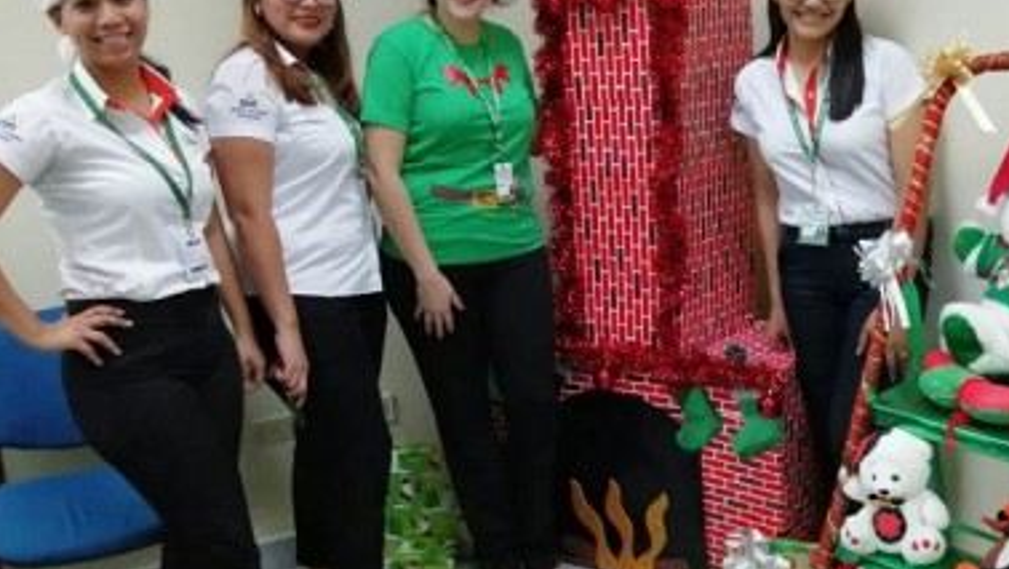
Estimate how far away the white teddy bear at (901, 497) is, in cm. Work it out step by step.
Opposite edges: (908, 430), (909, 564)
True size ≈ 21.4 cm
Apparent size = √((909 − 908)² + (564 − 430)²) = 134 px
Focal length ≈ 1060 px
Distance = focal length × true size / apparent size = 1060 × 21.4 / 134 = 169.3 cm
